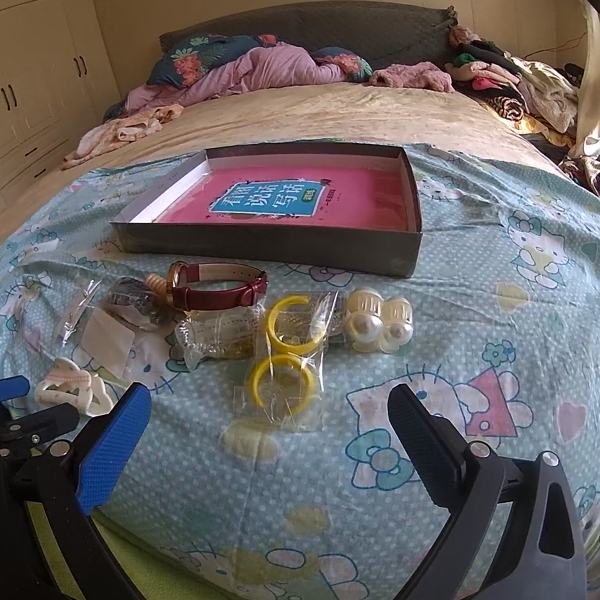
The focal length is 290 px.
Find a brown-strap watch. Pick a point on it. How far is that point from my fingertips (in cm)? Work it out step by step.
Where the fingertips would meet: at (272, 386), depth ≈ 12.9 cm
Brown-strap watch: at (185, 298), depth ≈ 19.5 cm
Forward = object depth − fingertip depth = 19.5 − 12.9 = 6.6 cm
Right of the fingertips ≈ -5.9 cm
Down from the fingertips ≈ -4.1 cm
Straight-line distance = √(forward² + right² + down²) = √(6.6² + (-5.9)² + (-4.1)²) = 9.8 cm
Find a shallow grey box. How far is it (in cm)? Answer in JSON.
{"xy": [390, 253], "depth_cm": 20.2}
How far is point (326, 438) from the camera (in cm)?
15.1
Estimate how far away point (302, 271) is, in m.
0.235
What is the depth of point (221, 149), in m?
0.409
